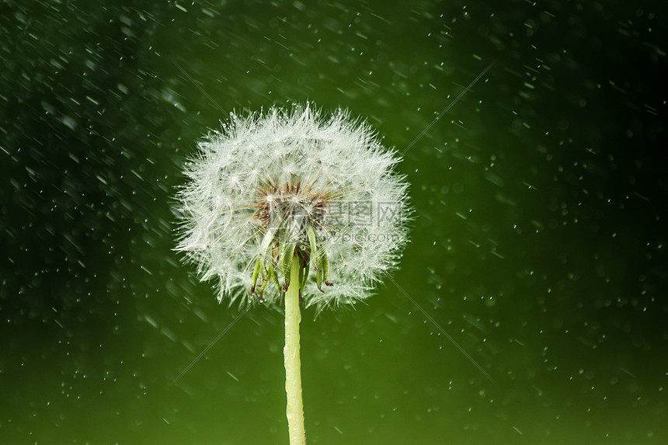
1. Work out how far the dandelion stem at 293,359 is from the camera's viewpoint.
about 130 mm
